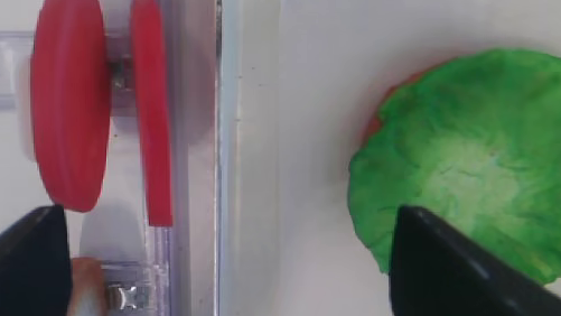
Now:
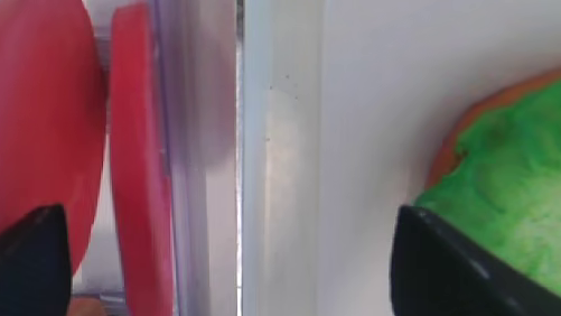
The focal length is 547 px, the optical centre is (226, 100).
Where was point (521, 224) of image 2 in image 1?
[431, 176]
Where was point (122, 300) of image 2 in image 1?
[117, 267]
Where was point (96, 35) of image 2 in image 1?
[106, 34]
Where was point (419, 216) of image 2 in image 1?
on the gripper
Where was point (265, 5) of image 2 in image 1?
[236, 11]
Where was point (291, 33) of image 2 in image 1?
[255, 33]
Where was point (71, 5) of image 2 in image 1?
[95, 3]
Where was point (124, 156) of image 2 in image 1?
[146, 88]
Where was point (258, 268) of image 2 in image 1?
[231, 234]
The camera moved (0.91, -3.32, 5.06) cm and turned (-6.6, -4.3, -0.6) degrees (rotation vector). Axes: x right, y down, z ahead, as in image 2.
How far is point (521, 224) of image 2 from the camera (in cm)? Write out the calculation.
In image 1: (431, 176)
Lens distortion: small
With the camera's turn undone = (431, 176) rotated by (6.6, 4.3, 0.6) degrees = (477, 116)
Parallax in y = 116 - 224 = -108 px
Pixels from centre = 116 - 100 = 16 px
Depth = (focal length * move down - pixels from centre * move ahead) / parallax = (547 * (-3.32) - 16 * 5.06) / (-108) = (-1816.04 - 80.96) / (-108) = -1897 / (-108) = 17.6 cm
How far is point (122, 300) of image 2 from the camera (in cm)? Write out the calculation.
In image 1: (117, 267)
Lens distortion: small
With the camera's turn undone = (117, 267) rotated by (6.6, 4.3, 0.6) degrees = (160, 198)
Parallax in y = 198 - 300 = -102 px
Pixels from centre = 198 - 100 = 98 px
Depth = (focal length * move down - pixels from centre * move ahead) / parallax = (547 * (-3.32) - 98 * 5.06) / (-102) = (-1816.04 - 495.88) / (-102) = -2311.92 / (-102) = 22.7 cm
